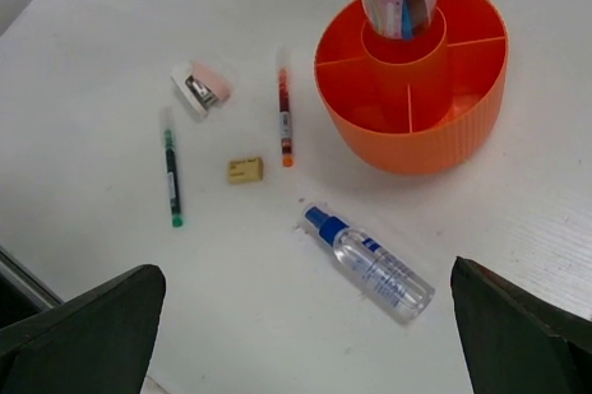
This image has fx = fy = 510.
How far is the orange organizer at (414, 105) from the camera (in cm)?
39.2
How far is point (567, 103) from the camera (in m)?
0.44
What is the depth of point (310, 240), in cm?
45.0
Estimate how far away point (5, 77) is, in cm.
64.8
